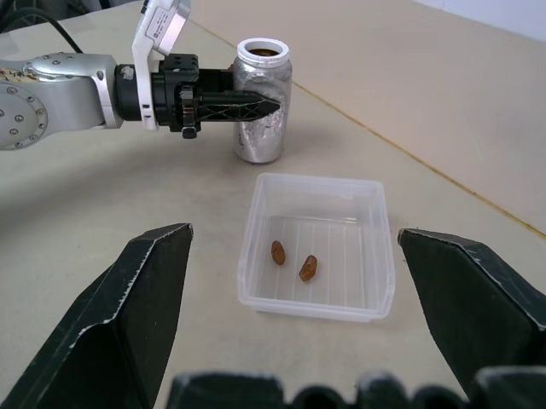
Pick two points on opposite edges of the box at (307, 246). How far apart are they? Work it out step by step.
True size ≈ 10.7 cm
Edges: (243, 241), (393, 253)
Apparent size = √((393 - 243)² + (253 - 241)²) = 150 px
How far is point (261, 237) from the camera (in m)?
0.279
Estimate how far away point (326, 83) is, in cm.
43.8
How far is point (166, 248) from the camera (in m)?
0.081
